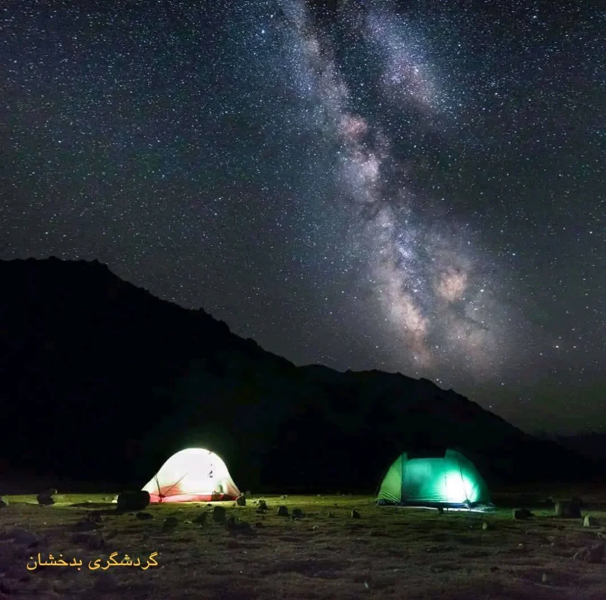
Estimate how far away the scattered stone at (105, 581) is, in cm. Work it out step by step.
Edge pixels: (94, 582), (117, 583)
Physical size ≈ 29.5 cm
Size in the image = √((117 − 94)² + (583 − 582)²) = 23 px
Focal length ≈ 600 px
Depth = focal length × physical size / size in the image = 600 × 29.5 / 23 = 769.6 cm
